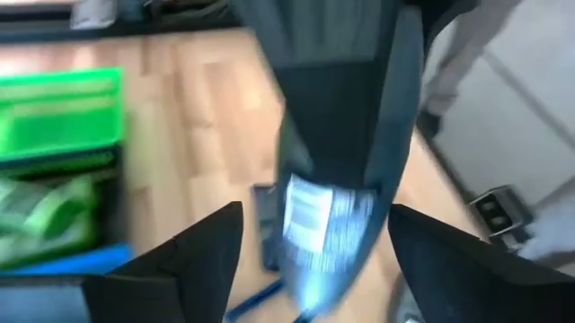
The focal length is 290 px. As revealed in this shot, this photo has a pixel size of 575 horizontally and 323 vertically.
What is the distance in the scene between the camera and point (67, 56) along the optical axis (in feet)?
1.384

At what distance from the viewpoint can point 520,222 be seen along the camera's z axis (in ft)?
1.001

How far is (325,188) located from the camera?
0.083m

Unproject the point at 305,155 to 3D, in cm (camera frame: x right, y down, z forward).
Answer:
(0.4, -0.2, 8.0)

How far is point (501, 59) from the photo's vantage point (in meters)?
1.336

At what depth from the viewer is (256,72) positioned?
1.478 feet

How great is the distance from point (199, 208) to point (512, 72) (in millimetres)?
1571

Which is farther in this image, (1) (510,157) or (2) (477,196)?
(1) (510,157)

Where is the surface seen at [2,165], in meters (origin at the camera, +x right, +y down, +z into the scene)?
(-0.266, 0.001, 0.267)

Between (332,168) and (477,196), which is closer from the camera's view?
(332,168)

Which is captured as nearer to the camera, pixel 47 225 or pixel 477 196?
pixel 47 225

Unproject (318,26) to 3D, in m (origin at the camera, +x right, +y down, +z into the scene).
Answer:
(0.006, -0.030, 0.063)

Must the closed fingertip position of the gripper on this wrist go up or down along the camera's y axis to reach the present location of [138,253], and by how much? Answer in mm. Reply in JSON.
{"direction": "down", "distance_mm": 70}

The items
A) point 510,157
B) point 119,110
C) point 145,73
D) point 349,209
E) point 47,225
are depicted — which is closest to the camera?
point 349,209

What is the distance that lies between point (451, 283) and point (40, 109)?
0.456 metres

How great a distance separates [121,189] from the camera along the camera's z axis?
317 millimetres

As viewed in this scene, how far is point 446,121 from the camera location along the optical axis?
5.092 feet

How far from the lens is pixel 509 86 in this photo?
51.56 inches

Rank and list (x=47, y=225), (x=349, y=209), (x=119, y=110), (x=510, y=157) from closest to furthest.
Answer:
(x=349, y=209)
(x=47, y=225)
(x=119, y=110)
(x=510, y=157)

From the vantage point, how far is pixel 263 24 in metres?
0.068

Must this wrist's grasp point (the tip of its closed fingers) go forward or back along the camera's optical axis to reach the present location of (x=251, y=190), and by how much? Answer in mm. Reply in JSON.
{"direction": "forward", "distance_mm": 231}

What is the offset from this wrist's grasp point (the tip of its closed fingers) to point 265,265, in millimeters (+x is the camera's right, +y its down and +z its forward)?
(-33, 77, 168)

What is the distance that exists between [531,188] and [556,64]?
549mm

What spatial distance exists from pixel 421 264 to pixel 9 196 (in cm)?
32.4

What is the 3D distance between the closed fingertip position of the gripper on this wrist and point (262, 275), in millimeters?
207

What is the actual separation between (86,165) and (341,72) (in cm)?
31.9
